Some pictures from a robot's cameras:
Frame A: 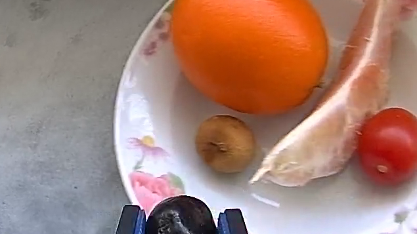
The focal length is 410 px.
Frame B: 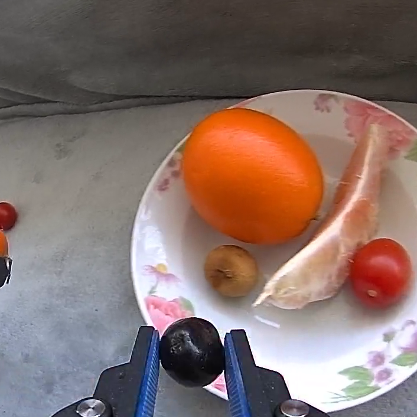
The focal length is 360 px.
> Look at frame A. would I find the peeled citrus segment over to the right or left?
right
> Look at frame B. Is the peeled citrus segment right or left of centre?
right
